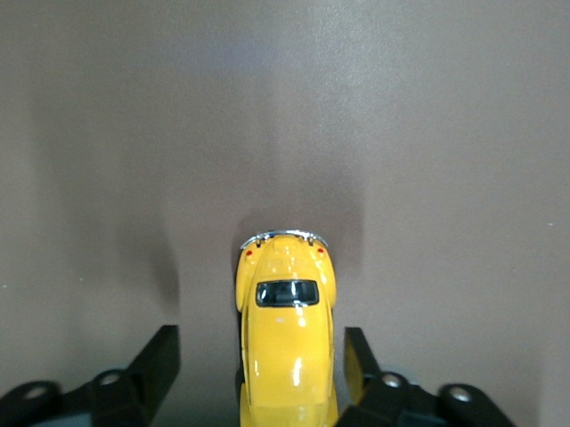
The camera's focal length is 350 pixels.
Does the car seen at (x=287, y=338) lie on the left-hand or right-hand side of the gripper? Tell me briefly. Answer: In this image, the car seen at (x=287, y=338) sits on the gripper's right.
